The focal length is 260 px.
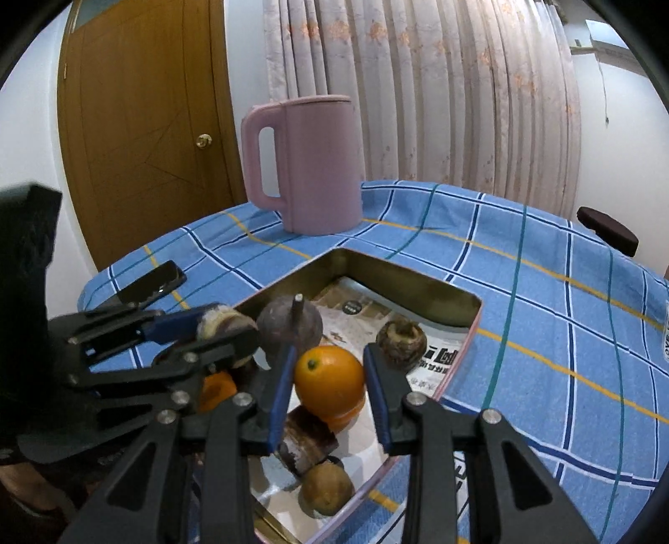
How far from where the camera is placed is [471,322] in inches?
6.90

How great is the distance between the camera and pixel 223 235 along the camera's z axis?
394 millimetres

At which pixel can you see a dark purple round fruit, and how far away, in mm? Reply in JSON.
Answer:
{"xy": [289, 323], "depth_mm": 169}

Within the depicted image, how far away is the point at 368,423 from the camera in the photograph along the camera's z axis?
0.472 ft

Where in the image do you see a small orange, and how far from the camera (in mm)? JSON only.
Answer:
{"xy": [329, 380], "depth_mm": 101}

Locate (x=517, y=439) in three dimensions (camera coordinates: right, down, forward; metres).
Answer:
(0.057, 0.046, 0.050)

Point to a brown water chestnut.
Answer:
(402, 340)

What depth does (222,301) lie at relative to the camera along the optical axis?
263 millimetres

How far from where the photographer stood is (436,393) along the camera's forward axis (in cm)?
11.1

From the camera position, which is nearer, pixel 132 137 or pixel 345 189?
pixel 345 189

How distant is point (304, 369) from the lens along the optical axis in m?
0.104

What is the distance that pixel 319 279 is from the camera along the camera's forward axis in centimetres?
24.8

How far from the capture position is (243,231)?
408mm

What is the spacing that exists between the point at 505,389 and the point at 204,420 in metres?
0.189

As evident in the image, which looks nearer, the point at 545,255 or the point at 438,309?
the point at 438,309

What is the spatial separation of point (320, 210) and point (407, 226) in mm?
139

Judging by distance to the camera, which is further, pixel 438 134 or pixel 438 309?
pixel 438 134

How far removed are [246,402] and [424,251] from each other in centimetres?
29.8

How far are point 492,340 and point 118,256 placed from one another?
3.962 feet

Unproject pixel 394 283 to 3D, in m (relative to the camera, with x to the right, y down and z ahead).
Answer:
(0.060, -0.002, 0.223)

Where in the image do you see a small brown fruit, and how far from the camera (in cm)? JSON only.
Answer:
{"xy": [327, 490], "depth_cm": 9.2}
